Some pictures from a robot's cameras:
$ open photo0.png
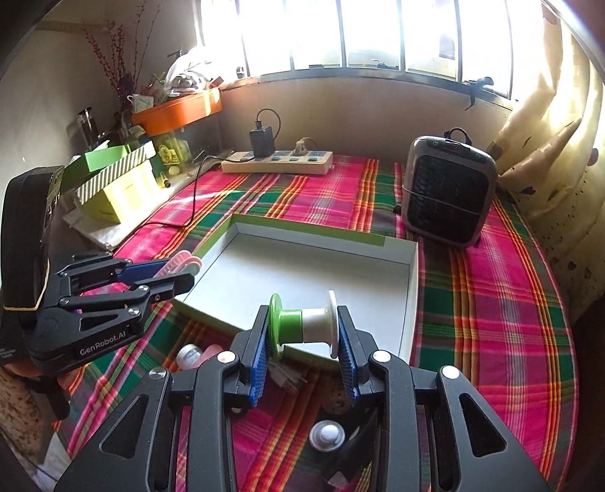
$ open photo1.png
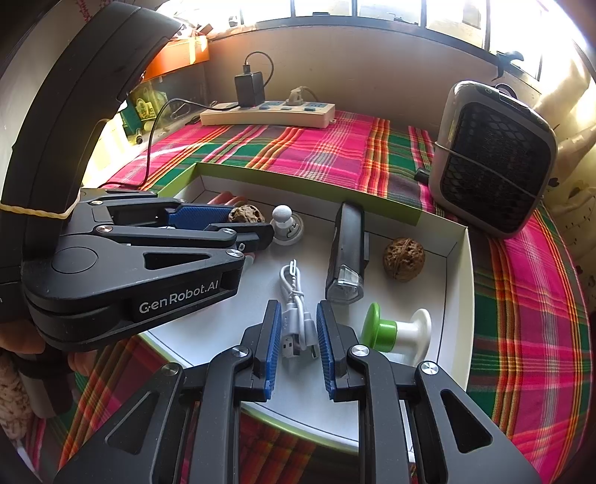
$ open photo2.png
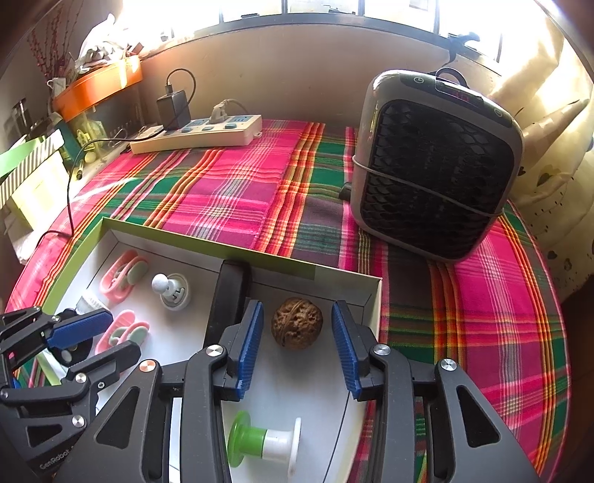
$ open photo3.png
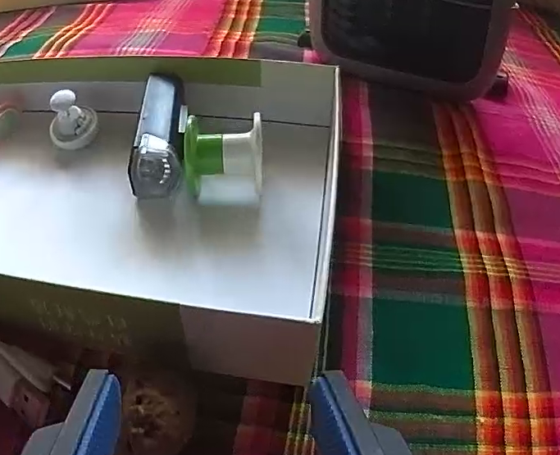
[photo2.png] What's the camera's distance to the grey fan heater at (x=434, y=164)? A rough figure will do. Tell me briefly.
Estimated at 112 mm.
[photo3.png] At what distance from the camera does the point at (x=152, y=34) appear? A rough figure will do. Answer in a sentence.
It's roughly 340 mm from the lens.
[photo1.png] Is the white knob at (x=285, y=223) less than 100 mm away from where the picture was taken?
no
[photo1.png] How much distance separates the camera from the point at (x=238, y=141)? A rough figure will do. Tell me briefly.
304 mm, roughly.
